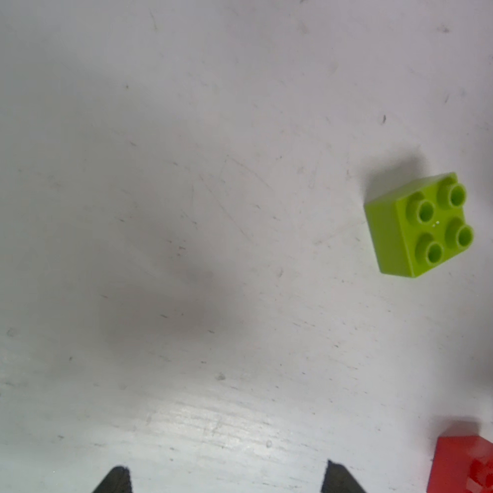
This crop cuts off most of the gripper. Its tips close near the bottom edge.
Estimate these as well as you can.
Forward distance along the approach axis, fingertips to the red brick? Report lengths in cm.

Roughly 4.6cm ahead of the tips.

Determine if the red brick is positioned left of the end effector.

no

